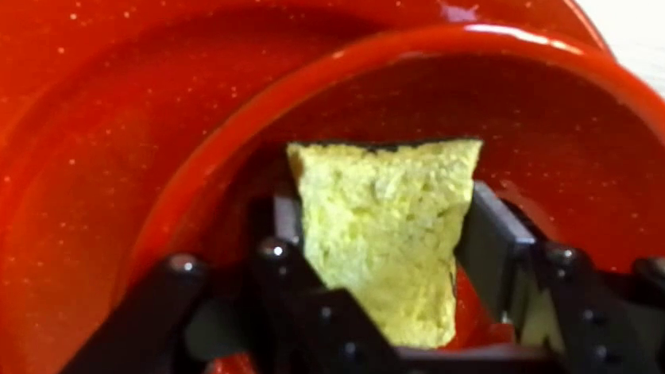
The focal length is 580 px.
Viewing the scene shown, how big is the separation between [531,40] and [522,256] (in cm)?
5.4

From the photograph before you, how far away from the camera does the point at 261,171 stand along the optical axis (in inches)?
6.73

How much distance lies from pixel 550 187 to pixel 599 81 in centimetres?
4.4

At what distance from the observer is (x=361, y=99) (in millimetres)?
167

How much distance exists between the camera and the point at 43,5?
0.15 m

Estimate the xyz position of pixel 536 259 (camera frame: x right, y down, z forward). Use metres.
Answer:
(0.043, 0.015, 0.130)

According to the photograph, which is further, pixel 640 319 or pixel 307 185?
pixel 307 185

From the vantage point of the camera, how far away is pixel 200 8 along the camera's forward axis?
6.25 inches

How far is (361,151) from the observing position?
0.513 feet

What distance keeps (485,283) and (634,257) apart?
0.220 feet

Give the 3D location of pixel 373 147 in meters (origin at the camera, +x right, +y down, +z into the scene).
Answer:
(0.011, -0.011, 0.159)

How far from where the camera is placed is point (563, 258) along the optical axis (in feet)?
0.43

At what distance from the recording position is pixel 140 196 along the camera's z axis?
174mm

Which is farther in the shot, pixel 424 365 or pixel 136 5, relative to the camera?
pixel 136 5

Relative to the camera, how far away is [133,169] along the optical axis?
172 millimetres

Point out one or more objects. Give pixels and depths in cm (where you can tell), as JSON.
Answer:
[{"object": "red bowl", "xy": [585, 121]}, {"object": "sponge", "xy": [386, 248], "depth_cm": 15.8}]

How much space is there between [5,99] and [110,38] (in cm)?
3.4

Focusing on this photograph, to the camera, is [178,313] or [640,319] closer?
[178,313]
